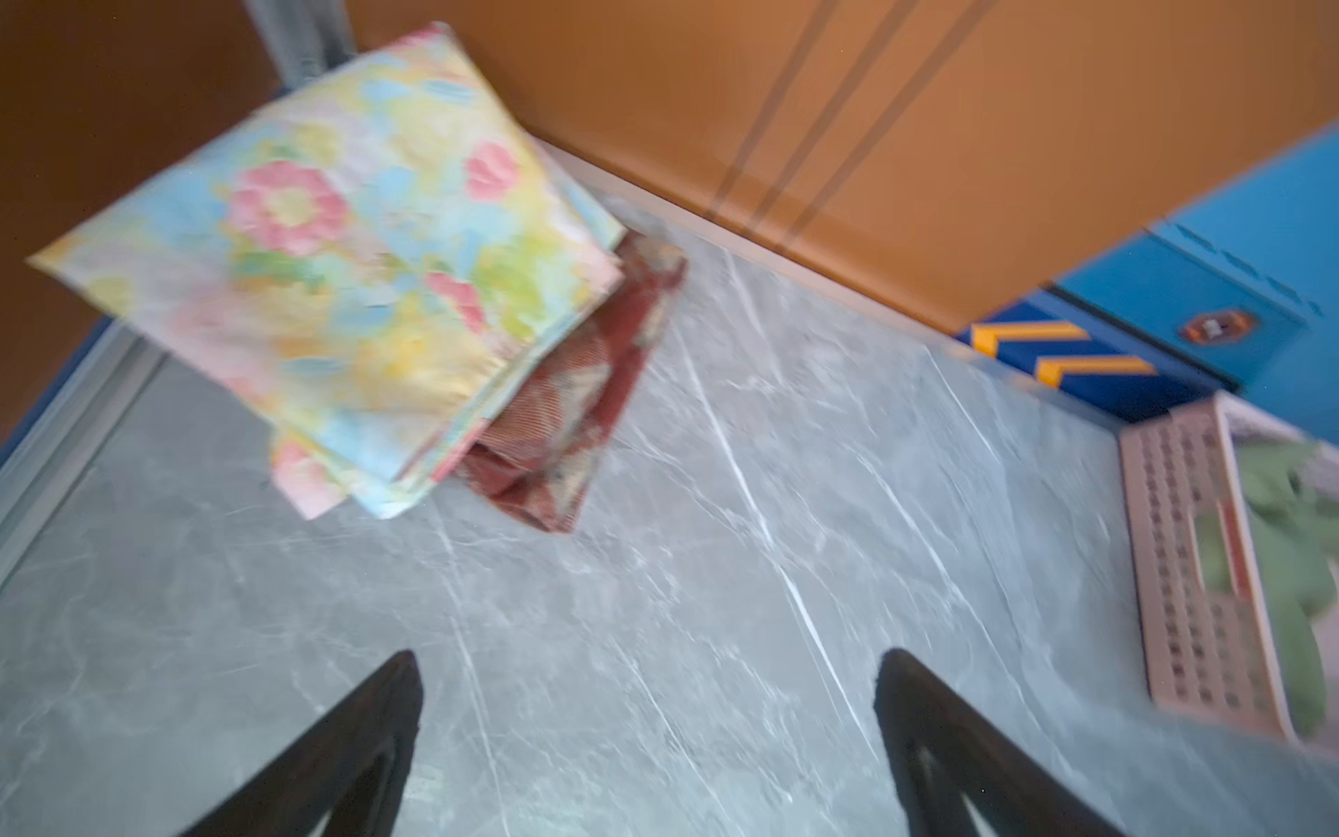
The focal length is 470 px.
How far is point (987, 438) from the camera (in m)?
0.429
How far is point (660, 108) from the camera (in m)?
0.357
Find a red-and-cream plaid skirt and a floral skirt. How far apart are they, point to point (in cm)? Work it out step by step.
Red-and-cream plaid skirt: pixel (579, 405), depth: about 28.4 cm
Floral skirt: pixel (326, 253), depth: about 23.9 cm
Offset in the image plane: about 14.2 cm
Depth offset = 28.4 - 23.9 = 4.5 cm
Distance = sqrt(offset in the image plane^2 + depth offset^2) = sqrt(14.2^2 + 4.5^2) = 14.9 cm
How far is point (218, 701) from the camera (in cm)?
23.6
